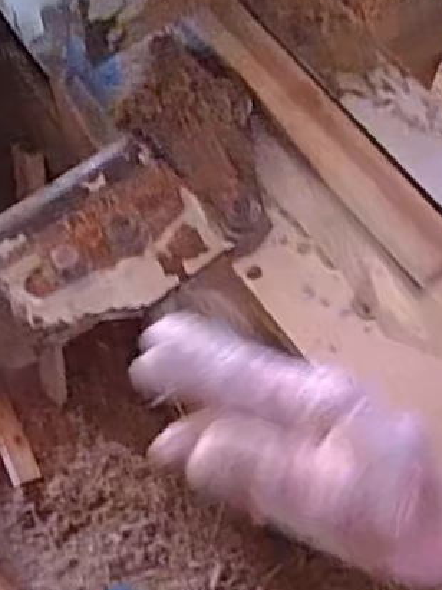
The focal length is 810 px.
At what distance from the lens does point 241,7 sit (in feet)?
2.087

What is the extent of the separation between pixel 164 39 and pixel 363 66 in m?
0.158

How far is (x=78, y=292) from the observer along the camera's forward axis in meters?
0.556

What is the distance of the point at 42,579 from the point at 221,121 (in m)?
0.970

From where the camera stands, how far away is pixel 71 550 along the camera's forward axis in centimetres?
132.9

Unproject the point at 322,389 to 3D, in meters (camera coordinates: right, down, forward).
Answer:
(0.043, 0.040, 0.345)

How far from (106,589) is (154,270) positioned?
89.2 centimetres

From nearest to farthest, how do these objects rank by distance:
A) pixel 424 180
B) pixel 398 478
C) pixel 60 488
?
pixel 398 478 → pixel 424 180 → pixel 60 488

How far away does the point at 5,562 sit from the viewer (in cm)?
133.7

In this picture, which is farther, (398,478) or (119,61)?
(119,61)

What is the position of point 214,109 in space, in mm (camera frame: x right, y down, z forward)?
(-5, -138, 599)

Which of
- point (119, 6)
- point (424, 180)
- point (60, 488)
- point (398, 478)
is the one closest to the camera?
point (398, 478)

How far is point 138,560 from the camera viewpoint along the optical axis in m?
1.312

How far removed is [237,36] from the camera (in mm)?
635

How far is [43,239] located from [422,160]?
0.282 meters

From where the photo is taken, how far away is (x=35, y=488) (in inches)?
53.52

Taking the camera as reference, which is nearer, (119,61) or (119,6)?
(119,6)

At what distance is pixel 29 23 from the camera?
1.923 ft

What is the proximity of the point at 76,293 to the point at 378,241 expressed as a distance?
0.710 feet

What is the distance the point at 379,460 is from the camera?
0.324m

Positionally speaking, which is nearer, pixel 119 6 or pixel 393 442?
pixel 393 442

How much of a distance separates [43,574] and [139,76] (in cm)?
95.7

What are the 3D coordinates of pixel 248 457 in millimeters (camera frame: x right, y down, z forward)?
(11, 62, 313)
